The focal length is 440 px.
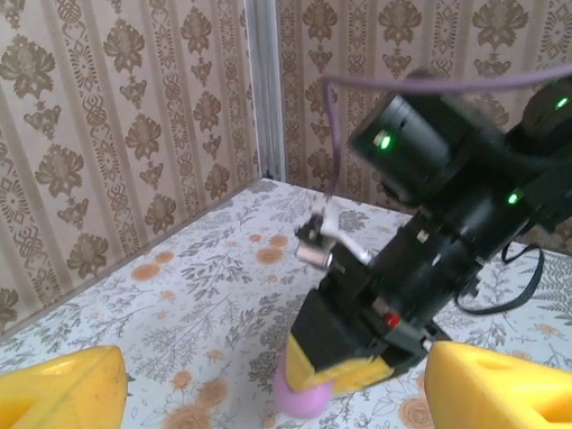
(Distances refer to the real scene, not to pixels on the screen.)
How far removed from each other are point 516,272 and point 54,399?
625 millimetres

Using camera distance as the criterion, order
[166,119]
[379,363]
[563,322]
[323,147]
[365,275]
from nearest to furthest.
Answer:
[365,275]
[379,363]
[563,322]
[166,119]
[323,147]

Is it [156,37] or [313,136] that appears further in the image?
[313,136]

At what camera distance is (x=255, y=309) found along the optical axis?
1.805 feet

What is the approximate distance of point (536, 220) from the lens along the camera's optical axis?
269 millimetres

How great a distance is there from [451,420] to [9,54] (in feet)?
1.89

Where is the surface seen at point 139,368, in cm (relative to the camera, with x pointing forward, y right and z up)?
(47.5, -16.1, -16.9)

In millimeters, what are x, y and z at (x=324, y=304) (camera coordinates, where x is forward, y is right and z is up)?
(301, 26, -61)

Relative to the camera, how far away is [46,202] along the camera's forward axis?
564mm

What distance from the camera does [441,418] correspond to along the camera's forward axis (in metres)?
0.08

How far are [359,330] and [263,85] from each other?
65.0cm

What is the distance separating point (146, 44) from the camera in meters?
0.63

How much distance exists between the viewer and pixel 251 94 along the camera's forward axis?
0.85 meters

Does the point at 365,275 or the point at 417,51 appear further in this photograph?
the point at 417,51

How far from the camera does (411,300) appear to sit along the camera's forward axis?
0.940ft

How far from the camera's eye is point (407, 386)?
44.2cm

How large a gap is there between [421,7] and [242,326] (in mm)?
517

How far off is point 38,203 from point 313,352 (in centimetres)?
44.3

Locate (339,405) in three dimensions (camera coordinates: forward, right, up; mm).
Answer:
(427, 51, -185)

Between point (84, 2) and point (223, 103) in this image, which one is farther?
point (223, 103)

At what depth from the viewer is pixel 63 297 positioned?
610 mm

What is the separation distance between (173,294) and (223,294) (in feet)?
0.23

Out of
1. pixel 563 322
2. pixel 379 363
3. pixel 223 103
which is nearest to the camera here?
pixel 379 363
